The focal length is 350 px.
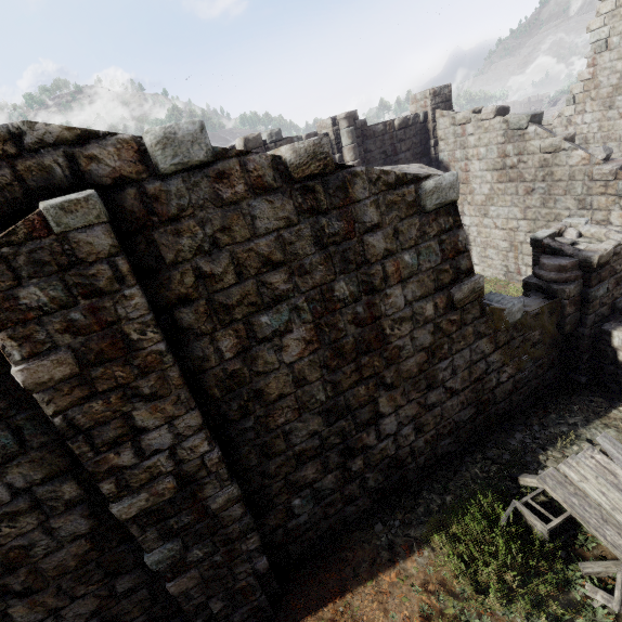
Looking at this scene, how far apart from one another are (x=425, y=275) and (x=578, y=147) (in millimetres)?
9758

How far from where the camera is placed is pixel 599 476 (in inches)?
220

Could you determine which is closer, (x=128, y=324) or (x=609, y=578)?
(x=128, y=324)

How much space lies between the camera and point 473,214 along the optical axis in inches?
611

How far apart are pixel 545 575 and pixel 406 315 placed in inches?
172

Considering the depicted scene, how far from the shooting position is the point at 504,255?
49.0 feet

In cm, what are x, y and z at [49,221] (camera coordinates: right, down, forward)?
(-233, -80, 307)

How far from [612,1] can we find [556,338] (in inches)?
552

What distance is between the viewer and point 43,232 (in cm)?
309

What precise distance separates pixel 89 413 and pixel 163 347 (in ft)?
3.31

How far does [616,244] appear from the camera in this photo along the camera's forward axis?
24.1ft

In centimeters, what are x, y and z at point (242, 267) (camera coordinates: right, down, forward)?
(-87, -56, 437)

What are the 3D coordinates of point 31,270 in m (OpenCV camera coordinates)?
(-2.53, -0.37, 3.13)

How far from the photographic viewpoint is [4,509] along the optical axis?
3.99 meters

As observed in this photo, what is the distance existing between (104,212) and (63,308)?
1.00 metres

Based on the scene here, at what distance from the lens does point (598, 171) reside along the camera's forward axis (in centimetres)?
1077

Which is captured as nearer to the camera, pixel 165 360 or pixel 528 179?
pixel 165 360

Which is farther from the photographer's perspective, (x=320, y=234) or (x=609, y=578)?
(x=609, y=578)

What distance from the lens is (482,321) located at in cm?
672

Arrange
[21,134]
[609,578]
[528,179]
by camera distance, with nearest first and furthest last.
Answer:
[21,134]
[609,578]
[528,179]

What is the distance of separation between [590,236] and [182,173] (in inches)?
353

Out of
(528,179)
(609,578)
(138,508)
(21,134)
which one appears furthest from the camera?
(528,179)

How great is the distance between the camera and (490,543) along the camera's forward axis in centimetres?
558
